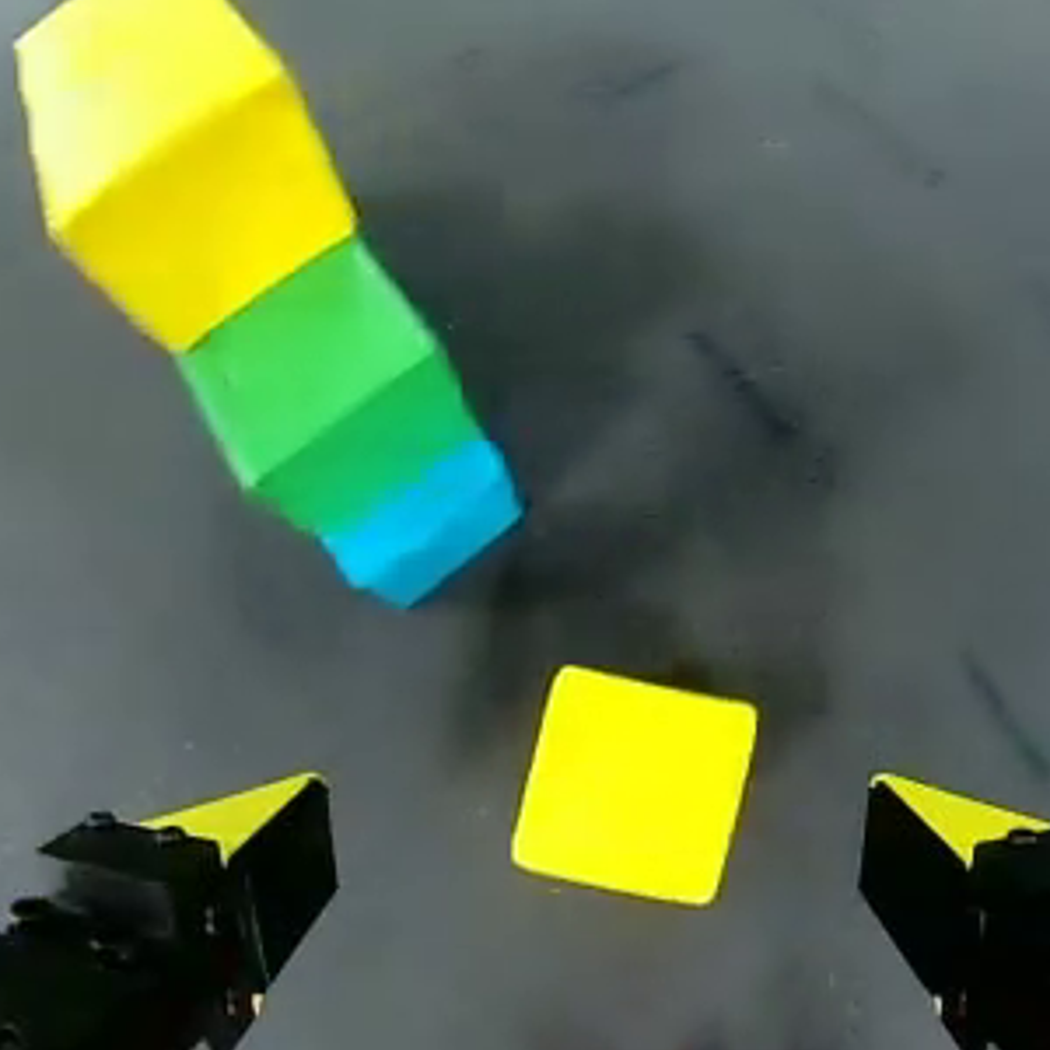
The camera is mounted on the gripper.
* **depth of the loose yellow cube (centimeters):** 10.0
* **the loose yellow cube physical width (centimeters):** 3.0
